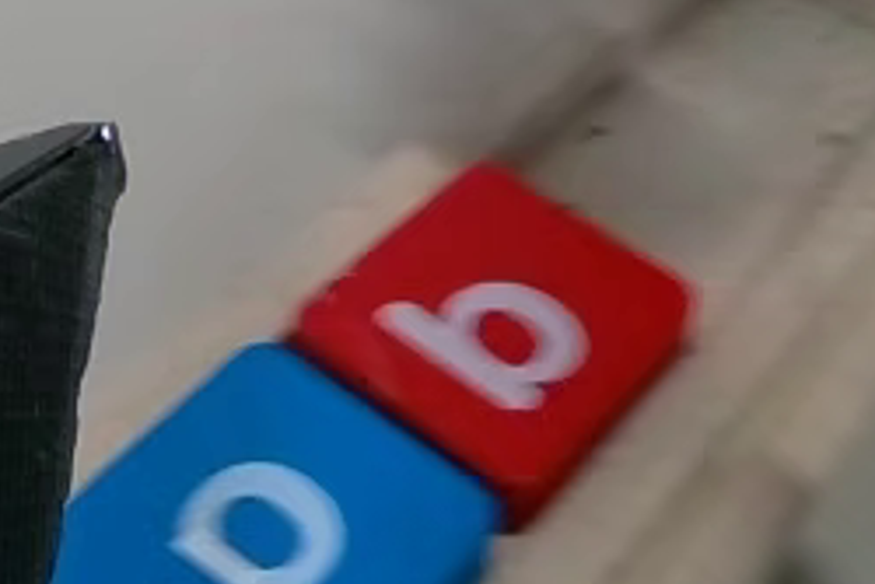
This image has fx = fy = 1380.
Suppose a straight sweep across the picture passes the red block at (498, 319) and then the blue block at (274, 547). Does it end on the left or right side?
Left
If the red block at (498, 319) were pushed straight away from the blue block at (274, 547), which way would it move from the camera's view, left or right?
Right
